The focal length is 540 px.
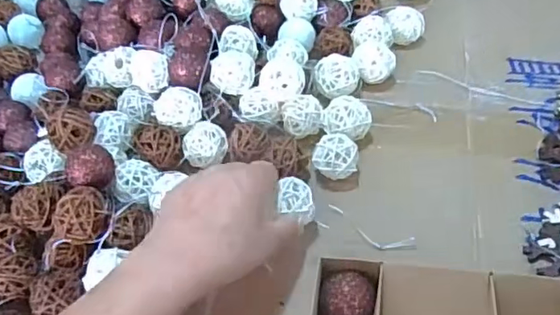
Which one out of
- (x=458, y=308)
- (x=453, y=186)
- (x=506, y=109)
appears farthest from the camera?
(x=506, y=109)

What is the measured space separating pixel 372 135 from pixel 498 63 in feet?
0.527

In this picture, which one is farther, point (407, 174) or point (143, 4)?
point (143, 4)

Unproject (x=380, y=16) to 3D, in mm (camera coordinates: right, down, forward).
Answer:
(102, -142, 543)

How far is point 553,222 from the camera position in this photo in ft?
1.338

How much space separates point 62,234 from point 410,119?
31.0 centimetres

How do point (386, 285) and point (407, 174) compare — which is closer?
point (386, 285)

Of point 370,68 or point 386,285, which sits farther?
point 370,68

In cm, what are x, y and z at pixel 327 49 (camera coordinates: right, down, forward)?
(4.7, -10.6, 53.0)

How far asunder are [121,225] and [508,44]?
1.374ft

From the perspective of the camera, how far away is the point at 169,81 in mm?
489

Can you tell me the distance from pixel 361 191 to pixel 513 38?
25.5 centimetres

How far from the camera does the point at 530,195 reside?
17.09 inches

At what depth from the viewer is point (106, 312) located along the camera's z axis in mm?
279

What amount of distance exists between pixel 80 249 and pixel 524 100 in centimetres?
40.5

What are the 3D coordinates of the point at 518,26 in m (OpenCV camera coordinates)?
(0.253, -0.140, 0.573)

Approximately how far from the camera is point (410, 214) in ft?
1.419

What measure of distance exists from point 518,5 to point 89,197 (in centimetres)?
49.6

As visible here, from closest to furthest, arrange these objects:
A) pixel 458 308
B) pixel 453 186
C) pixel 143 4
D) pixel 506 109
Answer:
pixel 458 308
pixel 453 186
pixel 506 109
pixel 143 4

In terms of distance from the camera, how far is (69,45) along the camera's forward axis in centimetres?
58.2

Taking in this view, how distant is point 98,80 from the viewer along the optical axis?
1.731ft

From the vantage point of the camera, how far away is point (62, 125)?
44.4cm

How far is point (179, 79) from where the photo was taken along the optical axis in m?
0.476
